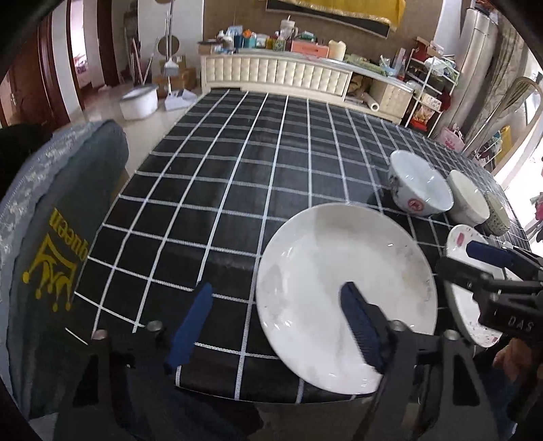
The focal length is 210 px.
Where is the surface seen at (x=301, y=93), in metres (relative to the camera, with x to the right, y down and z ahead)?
(0.209, -1.050, 1.382)

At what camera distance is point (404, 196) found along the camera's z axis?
22.7cm

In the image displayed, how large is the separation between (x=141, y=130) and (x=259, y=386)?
1.503 meters

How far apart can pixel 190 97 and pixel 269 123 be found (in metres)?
1.395

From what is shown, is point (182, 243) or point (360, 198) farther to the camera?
point (360, 198)

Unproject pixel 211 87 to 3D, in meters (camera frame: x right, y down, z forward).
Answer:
(-0.511, -1.127, 1.345)

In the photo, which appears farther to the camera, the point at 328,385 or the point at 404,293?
the point at 404,293

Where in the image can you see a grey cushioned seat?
(51,217)

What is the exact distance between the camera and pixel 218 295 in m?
0.175

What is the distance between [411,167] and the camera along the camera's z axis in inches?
10.56

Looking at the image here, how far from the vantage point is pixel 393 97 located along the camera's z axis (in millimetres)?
1283

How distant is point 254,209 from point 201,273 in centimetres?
9.3

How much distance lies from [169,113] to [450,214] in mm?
1636

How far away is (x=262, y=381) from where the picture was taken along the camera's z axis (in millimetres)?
135

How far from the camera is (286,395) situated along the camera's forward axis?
0.423ft

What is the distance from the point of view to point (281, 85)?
4.362 feet

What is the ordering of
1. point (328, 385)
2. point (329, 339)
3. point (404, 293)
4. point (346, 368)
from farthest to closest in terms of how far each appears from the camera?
point (404, 293)
point (329, 339)
point (346, 368)
point (328, 385)

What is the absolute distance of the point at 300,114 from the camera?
0.392m
